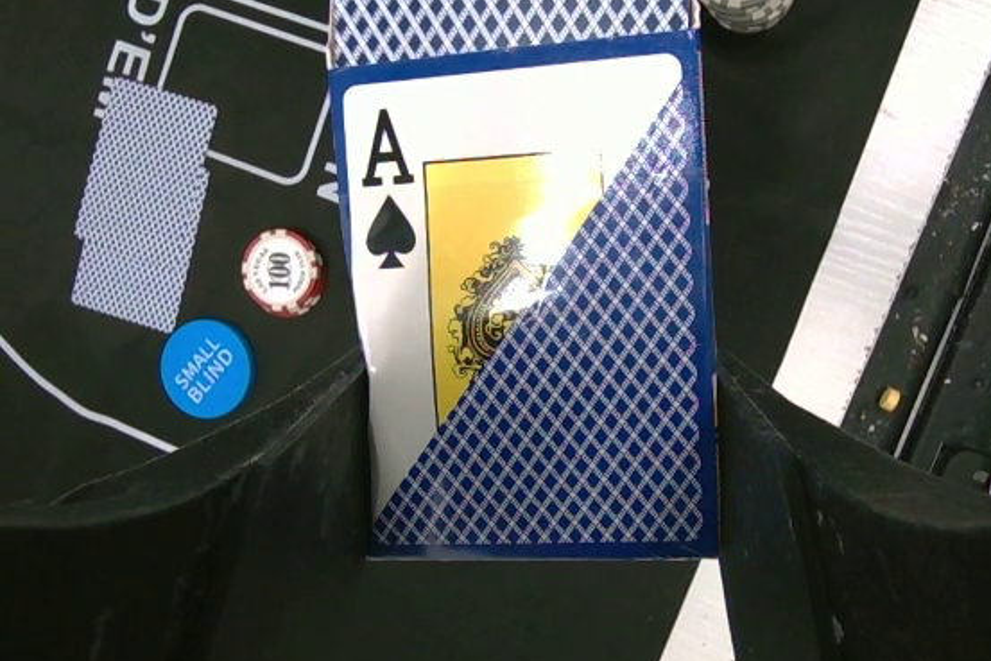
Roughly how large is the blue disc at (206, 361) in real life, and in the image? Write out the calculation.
True span ≈ 5.0 cm
Edges: (206, 319), (206, 418)
Span in the image = 418 - 319 = 99 px
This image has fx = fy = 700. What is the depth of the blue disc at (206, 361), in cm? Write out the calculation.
Distance from the camera = focal length · true span / span in the image = 700 · 5.0 / 99 = 35.4 cm
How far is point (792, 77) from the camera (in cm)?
31.5
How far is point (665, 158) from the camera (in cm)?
11.1
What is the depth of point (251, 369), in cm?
35.4
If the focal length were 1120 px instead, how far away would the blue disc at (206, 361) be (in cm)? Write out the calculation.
Distance from the camera = focal length · true span / span in the image = 1120 · 5.0 / 99 = 56.6 cm
